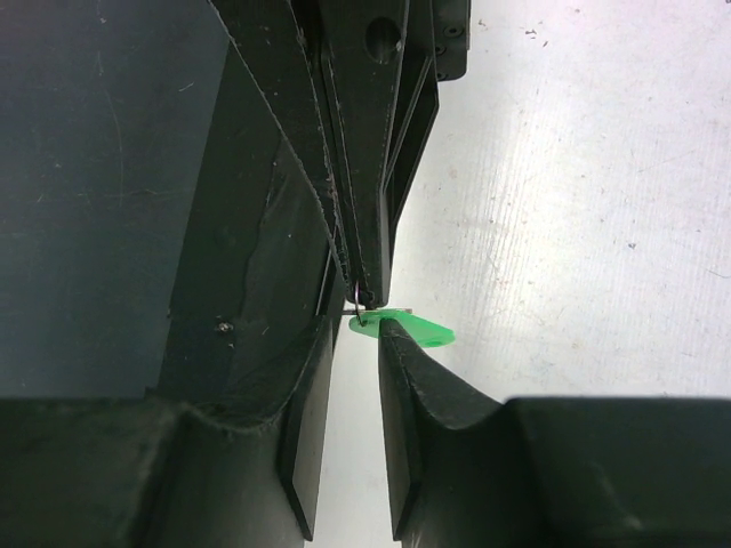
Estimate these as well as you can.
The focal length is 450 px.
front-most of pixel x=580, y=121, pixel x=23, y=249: pixel x=580, y=121
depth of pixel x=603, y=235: 36.7 centimeters
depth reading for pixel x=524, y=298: 37.2 centimeters
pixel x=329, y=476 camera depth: 38.3 centimeters
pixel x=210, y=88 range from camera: 41.7 centimeters
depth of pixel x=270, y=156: 40.6 centimeters
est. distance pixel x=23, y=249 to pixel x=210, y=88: 24.1 centimeters
